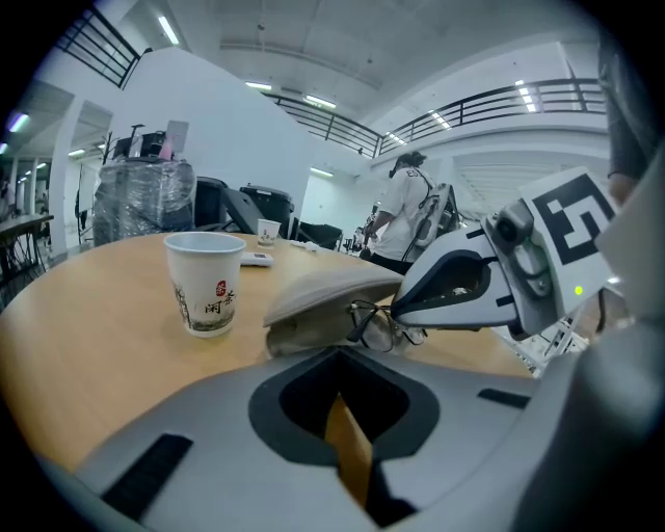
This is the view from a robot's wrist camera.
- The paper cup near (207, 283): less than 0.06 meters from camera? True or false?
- false
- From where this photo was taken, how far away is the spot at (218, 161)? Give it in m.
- It's roughly 1.50 meters from the lens.
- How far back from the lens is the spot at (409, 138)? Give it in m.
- The depth is 2.84 meters.
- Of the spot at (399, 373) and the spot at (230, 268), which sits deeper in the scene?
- The spot at (230, 268) is further.
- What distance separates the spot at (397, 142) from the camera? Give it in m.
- About 3.21 meters.
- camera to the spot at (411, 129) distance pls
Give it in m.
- Around 2.68 meters.
